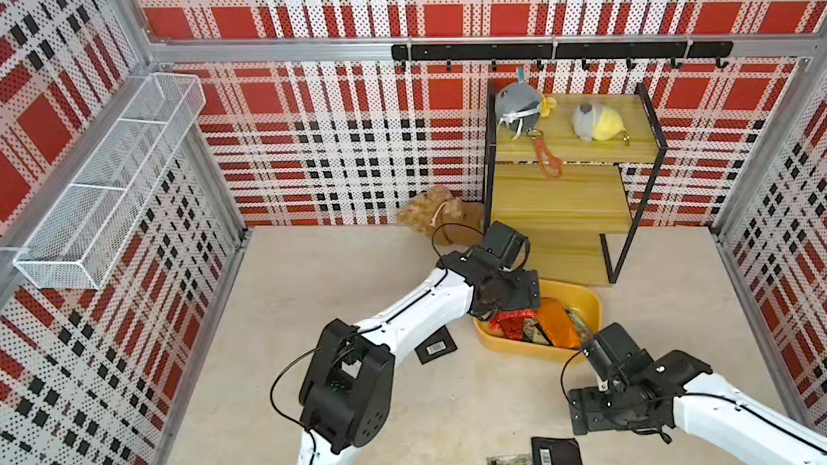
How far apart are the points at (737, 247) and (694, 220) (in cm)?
11.9
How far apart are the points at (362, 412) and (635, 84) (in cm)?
80.7
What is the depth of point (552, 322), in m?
1.02
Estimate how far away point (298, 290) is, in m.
1.14
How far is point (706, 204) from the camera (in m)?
1.23
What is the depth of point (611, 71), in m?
0.98
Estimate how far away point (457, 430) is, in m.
0.92
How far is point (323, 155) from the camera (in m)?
1.14
